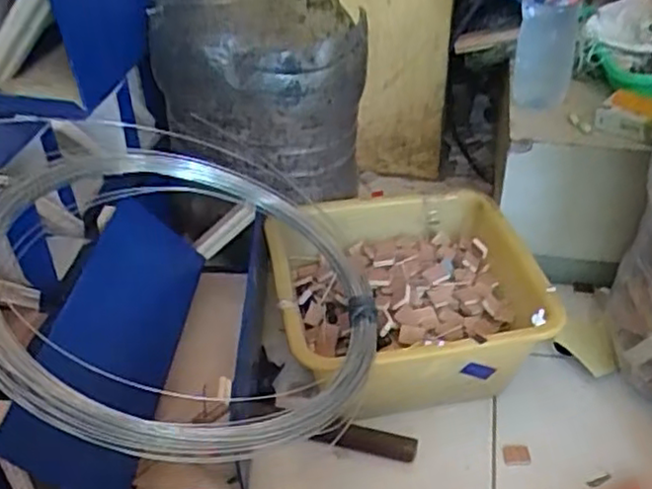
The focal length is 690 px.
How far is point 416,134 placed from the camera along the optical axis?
1082 mm

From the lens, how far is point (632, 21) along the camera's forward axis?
950 mm

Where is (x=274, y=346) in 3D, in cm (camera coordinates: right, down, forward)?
(-5.9, 12.0, 79.6)

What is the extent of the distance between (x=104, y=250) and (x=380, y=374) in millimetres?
306

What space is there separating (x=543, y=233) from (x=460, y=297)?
196mm

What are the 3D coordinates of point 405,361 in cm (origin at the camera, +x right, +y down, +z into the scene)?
(7.3, 10.7, 61.5)

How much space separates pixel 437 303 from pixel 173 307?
0.284 metres

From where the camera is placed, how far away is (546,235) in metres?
0.854

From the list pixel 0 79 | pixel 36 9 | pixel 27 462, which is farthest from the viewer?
pixel 0 79

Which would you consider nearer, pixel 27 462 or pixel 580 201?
pixel 27 462

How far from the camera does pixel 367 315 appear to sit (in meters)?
0.636

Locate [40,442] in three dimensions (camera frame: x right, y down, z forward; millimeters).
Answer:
(-204, 144, 496)

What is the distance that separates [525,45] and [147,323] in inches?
21.00

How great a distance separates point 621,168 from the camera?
0.771 metres

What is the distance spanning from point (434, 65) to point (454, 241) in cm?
32.4

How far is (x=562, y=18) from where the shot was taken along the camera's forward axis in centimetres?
79.3

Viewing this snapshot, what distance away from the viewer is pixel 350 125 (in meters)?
0.821

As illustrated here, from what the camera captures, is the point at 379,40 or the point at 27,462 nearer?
the point at 27,462

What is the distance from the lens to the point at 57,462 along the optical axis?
0.509 metres

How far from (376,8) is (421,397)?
54.8 cm

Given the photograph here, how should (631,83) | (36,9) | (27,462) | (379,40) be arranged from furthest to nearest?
(379,40), (631,83), (36,9), (27,462)

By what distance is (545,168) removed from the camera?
2.606ft
